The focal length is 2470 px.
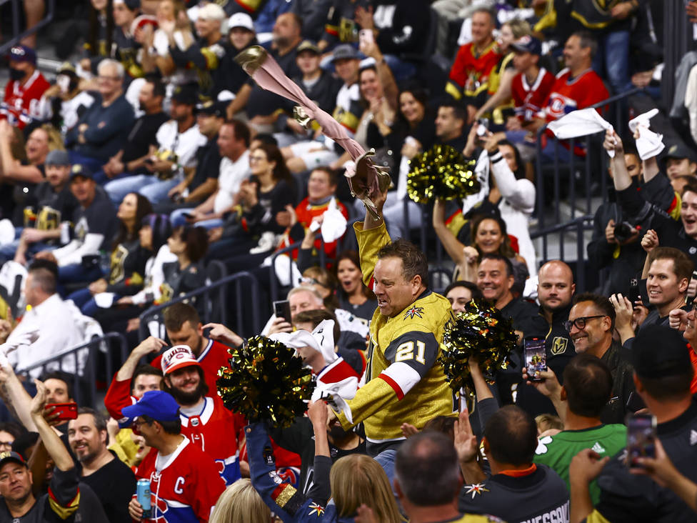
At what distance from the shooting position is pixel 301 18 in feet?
94.5

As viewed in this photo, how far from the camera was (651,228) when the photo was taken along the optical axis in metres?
14.7

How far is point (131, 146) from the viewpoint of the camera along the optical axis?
93.1 ft

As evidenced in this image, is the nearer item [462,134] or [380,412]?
[380,412]

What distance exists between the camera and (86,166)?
27.6 metres

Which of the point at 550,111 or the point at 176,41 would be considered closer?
the point at 550,111

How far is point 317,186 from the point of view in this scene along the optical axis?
66.2ft

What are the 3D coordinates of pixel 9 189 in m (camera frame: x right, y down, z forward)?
(-3.97, -0.84, 28.96)

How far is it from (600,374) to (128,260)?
45.9ft

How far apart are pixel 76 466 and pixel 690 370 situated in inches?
257

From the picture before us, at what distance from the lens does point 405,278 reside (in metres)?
11.1

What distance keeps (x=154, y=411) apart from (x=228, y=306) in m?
8.10

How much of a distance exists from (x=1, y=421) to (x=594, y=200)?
5556 millimetres

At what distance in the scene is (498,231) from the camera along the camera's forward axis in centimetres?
1638

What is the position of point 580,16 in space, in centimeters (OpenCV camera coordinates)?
(219, -231, 2341)

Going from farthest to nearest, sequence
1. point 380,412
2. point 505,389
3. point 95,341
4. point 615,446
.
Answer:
point 95,341, point 505,389, point 380,412, point 615,446

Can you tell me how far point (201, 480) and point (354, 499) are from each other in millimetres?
2846

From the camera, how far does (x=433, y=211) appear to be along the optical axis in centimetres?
1920

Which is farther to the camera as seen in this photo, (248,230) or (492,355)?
(248,230)

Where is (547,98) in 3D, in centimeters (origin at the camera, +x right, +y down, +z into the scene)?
(182, -149, 2263)

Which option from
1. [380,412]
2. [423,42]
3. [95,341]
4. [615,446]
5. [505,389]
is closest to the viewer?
[615,446]

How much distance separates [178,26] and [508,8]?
415 cm

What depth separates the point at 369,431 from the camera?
11.3 m
